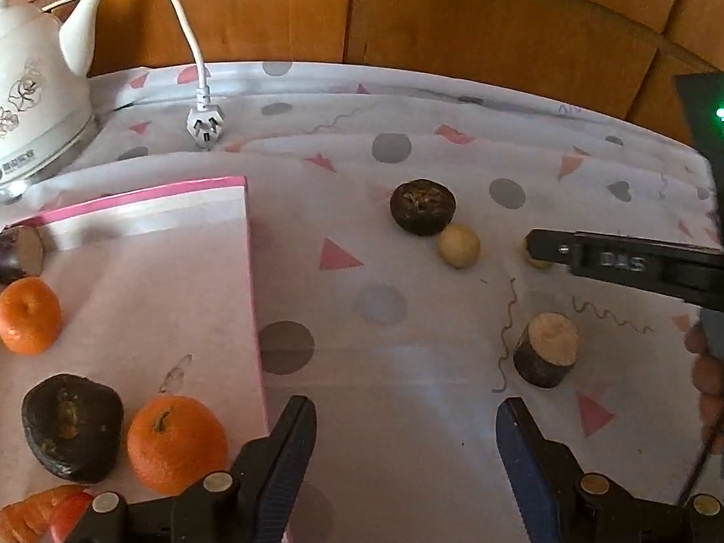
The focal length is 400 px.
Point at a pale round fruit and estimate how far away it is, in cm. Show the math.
Position in the image: (456, 245)
Endpoints: (443, 230), (475, 263)
Size in the image = sqrt((475 - 443)^2 + (263 - 230)^2) = 46 px
True size ≈ 2.8 cm
Depth = focal length * true size / size in the image = 400 * 2.8 / 46 = 24.3 cm
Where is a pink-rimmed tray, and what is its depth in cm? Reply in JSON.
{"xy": [149, 271], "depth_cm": 19.3}
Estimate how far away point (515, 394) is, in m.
0.192
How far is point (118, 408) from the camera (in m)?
0.129
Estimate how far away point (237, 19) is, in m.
0.317
